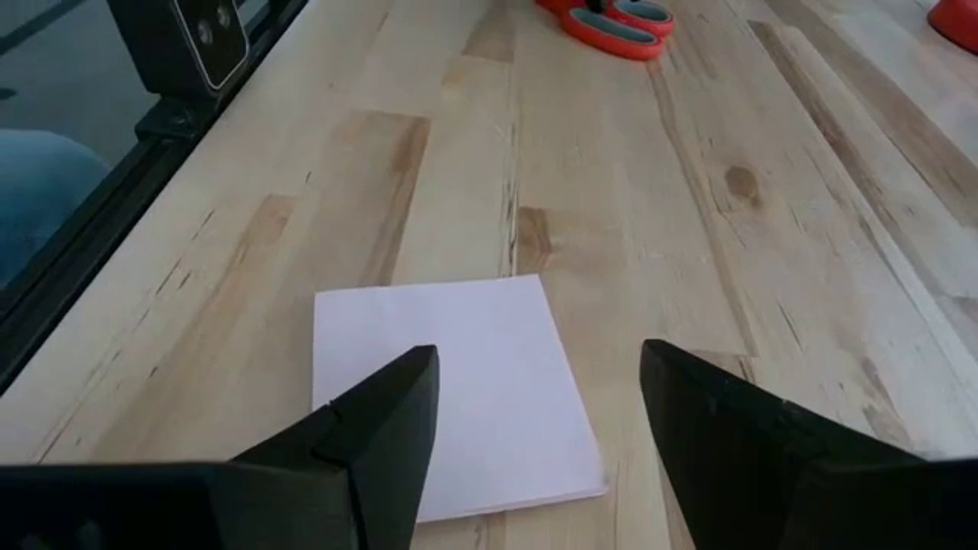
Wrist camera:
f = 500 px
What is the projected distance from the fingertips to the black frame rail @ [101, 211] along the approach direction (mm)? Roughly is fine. 77
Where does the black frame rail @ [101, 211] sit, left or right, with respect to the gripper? left
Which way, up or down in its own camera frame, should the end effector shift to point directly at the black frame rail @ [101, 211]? up
